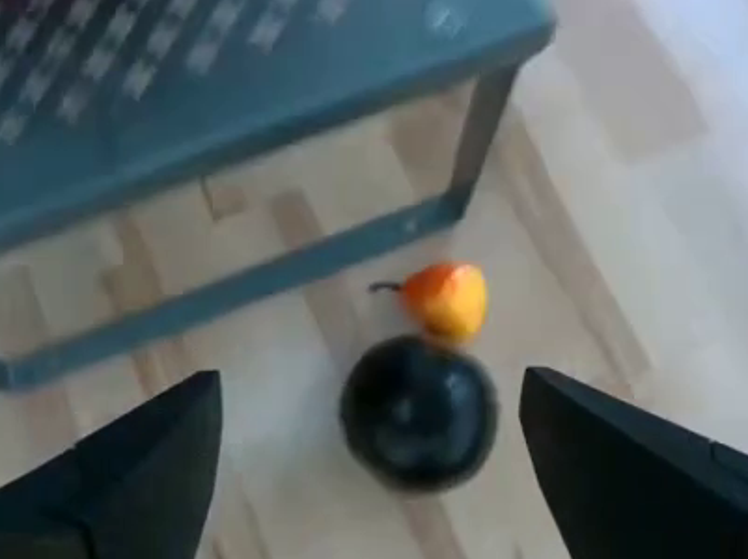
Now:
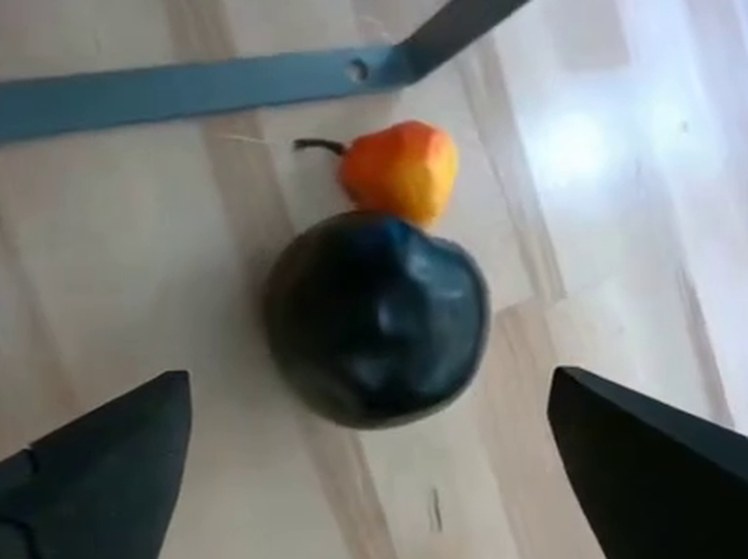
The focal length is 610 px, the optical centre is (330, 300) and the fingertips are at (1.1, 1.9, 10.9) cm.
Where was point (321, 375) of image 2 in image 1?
[371, 462]
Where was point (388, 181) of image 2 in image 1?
[424, 311]
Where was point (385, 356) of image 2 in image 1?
[413, 442]
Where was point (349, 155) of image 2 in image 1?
[404, 291]
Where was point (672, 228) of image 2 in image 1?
out of view
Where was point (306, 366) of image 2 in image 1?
[362, 457]
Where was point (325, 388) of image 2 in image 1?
[383, 472]
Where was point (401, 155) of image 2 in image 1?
[429, 290]
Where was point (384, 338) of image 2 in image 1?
[407, 428]
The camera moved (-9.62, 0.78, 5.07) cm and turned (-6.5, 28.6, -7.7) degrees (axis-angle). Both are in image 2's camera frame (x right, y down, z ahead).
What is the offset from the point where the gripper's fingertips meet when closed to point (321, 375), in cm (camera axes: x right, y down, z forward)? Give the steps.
Same point in image 1: (371, 462)
Lens distortion: small
Without the rotation = (371, 462) rotated by (6.5, -28.6, 7.7) degrees = (32, 384)
Parallax in x = 32 - 321 = -289 px
Pixels from centre = 32 - 330 = -298 px
Depth = (focal length × move right - pixels from centre × move ahead) / parallax = (610 × (-9.62) - (-298) × 5.07) / (-289) = (-5868.2 - (-1510.86)) / (-289) = -4357.34 / (-289) = 15.1 cm
Right of the camera = (x - centre x) × depth / focal length = (321 - 330) × 15.1 / 610 = -0.2 cm
Down from the camera = (y - centre y) × depth / focal length = (375 - 300) × 15.1 / 610 = 1.9 cm
Offset = (right, down, depth) - fingertips = (-0.2, 1.9, 15.1) - (1.1, 1.9, 10.9) = (-1.3, 0.0, 4.2) cm
If I closed now, would that point be between the fingertips? no
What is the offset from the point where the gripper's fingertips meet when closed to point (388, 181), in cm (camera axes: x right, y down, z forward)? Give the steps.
Same point in image 1: (424, 311)
Lens distortion: small
Without the rotation = (424, 311) rotated by (6.5, -28.6, 7.7) degrees = (113, 231)
Parallax in x = 113 - 388 = -275 px
Pixels from centre = 113 - 330 = -217 px
Depth = (focal length × move right - pixels from centre × move ahead) / parallax = (610 × (-9.62) - (-217) × 5.07) / (-275) = (-5868.2 - (-1100.19)) / (-275) = -4768.01 / (-275) = 17.3 cm
Right of the camera = (x - centre x) × depth / focal length = (388 - 330) × 17.3 / 610 = 1.6 cm
Down from the camera = (y - centre y) × depth / focal length = (181 - 300) × 17.3 / 610 = -3.4 cm
Offset = (right, down, depth) - fingertips = (1.6, -3.4, 17.3) - (1.1, 1.9, 10.9) = (0.5, -5.3, 6.4) cm
If I closed now, would that point be between the fingertips? no
